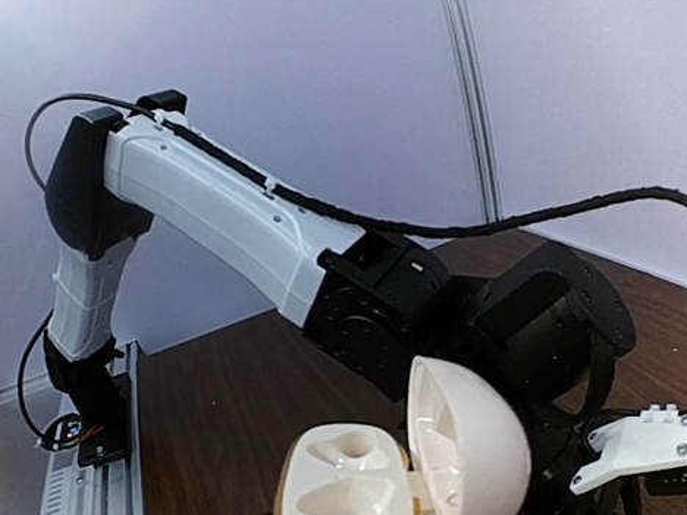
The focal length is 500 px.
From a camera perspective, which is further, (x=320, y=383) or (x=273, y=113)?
(x=273, y=113)

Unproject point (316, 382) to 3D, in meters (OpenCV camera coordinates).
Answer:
(-0.032, 0.148, 0.580)

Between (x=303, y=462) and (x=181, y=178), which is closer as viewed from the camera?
(x=303, y=462)

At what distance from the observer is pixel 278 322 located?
0.754 meters

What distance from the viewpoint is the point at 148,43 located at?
674 millimetres

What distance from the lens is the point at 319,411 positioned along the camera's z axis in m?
0.524

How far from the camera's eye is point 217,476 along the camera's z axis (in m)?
0.454

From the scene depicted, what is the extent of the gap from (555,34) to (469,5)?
0.723ft

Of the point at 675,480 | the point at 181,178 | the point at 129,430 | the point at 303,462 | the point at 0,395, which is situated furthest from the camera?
the point at 0,395

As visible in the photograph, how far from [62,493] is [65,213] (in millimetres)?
332

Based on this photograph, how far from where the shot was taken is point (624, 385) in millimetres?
437

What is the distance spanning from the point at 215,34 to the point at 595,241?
2.260 feet

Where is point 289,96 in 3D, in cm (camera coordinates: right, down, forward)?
(-8.7, -26.4, 78.3)

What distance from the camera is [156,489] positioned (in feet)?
1.464

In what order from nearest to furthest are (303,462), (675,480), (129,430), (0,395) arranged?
1. (303,462)
2. (675,480)
3. (129,430)
4. (0,395)

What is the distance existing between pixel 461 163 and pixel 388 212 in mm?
183

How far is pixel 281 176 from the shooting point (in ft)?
2.663

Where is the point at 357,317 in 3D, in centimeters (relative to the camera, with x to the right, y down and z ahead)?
(0.7, 3.2, 26.3)

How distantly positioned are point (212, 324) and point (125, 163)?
1.845ft

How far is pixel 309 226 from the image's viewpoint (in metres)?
0.279

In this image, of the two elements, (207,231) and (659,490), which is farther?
(207,231)

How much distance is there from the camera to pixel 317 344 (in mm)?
284

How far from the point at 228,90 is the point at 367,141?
0.845 feet
